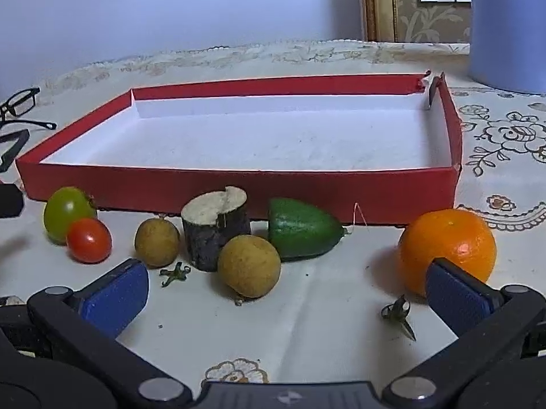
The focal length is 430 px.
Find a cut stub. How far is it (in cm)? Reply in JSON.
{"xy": [214, 217], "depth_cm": 20.5}
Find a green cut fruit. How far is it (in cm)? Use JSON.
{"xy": [300, 229], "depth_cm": 20.3}
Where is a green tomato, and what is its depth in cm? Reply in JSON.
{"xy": [68, 203], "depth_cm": 23.4}
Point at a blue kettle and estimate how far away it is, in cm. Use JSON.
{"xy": [533, 25], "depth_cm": 38.9}
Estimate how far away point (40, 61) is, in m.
1.148
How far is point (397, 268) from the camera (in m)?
0.197
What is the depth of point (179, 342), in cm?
16.7
